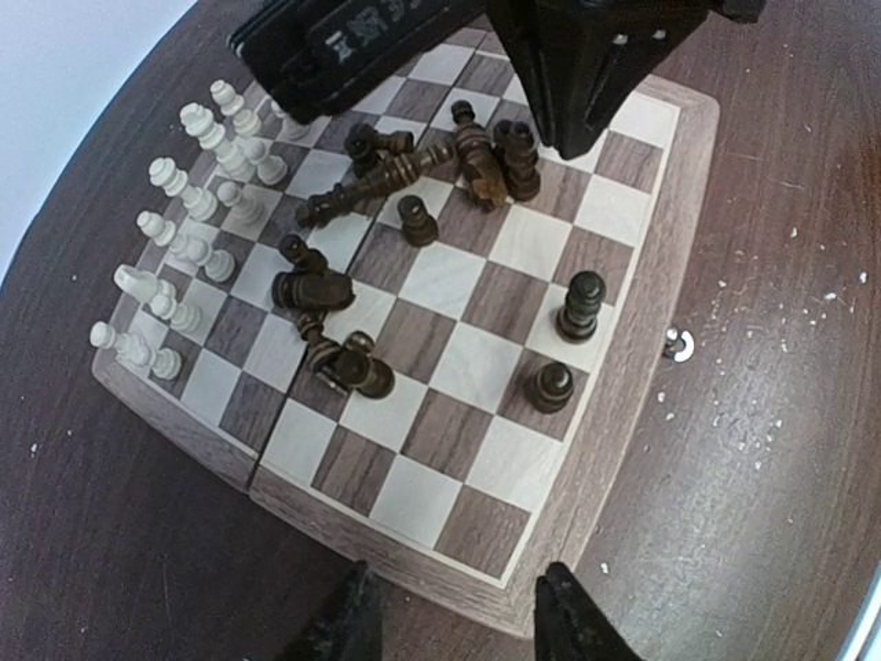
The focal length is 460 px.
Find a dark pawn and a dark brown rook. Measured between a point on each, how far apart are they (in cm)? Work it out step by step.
Dark pawn: pixel (576, 317), depth ≈ 16.4 cm
Dark brown rook: pixel (482, 171), depth ≈ 19.8 cm
Gap in the image plane ≈ 7.4 cm
Depth gap = 19.8 − 16.4 = 3.4 cm
Distance = √(gap in the image plane² + depth gap²) = √(7.4² + 3.4²) = 8.1 cm
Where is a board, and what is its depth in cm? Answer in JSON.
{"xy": [442, 482], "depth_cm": 18.2}
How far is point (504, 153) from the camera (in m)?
0.195
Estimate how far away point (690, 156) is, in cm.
20.1
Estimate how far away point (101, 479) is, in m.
0.236
